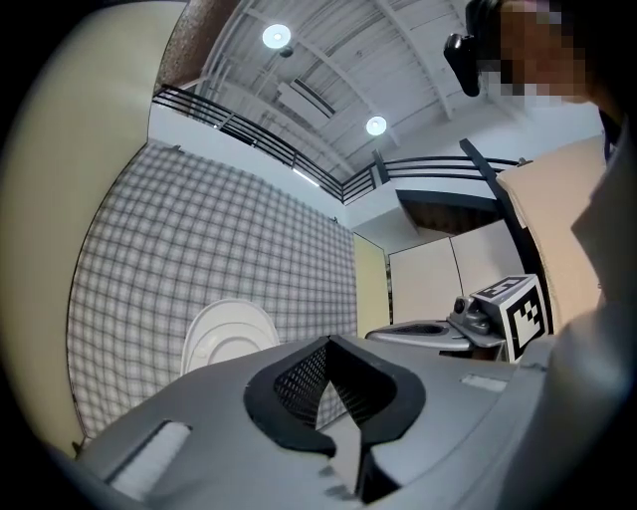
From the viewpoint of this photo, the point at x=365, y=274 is 1536 millimeters away.
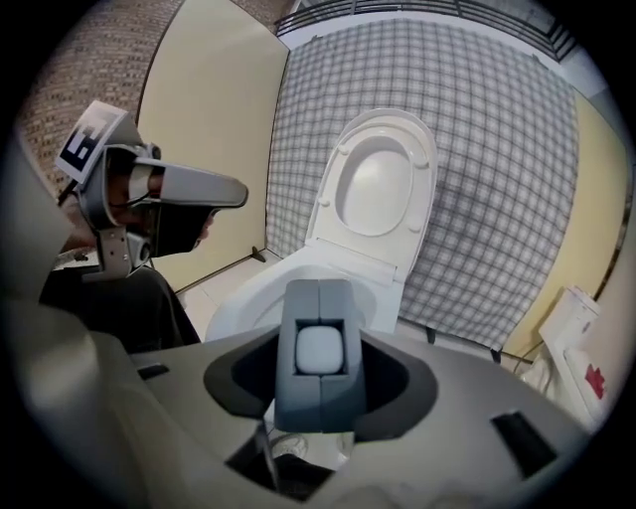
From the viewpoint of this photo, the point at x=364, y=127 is 397 millimeters away.
